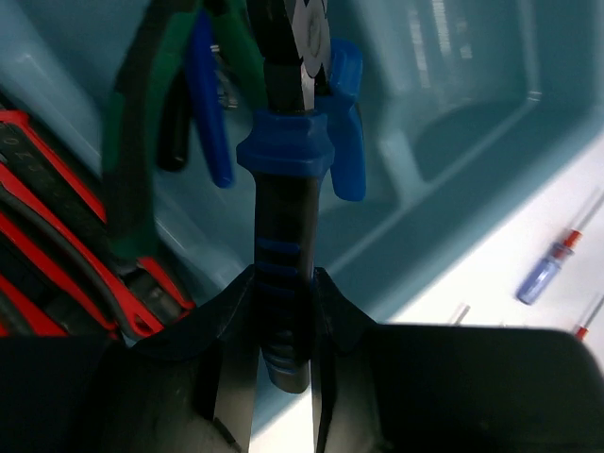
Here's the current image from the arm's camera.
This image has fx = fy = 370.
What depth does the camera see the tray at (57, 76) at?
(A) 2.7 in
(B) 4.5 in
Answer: B
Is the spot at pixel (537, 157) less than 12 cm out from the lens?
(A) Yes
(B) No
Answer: B
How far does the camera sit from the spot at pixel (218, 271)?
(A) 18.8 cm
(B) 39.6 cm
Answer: A
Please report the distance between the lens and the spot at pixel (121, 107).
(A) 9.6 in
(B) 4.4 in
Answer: B
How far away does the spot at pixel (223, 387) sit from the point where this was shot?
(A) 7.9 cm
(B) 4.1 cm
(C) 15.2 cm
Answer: A
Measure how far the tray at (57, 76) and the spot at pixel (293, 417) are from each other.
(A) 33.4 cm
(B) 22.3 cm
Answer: A
